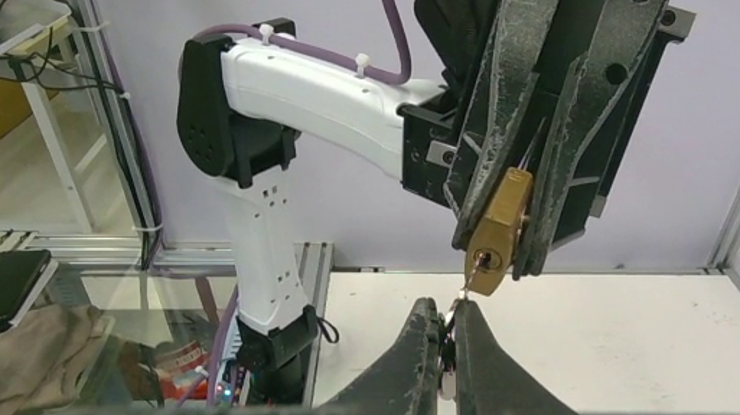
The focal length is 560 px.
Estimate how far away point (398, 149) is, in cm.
36.8
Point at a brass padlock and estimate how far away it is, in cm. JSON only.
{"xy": [496, 229], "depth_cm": 15.2}
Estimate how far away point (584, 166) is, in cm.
22.0
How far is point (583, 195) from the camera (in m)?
0.22
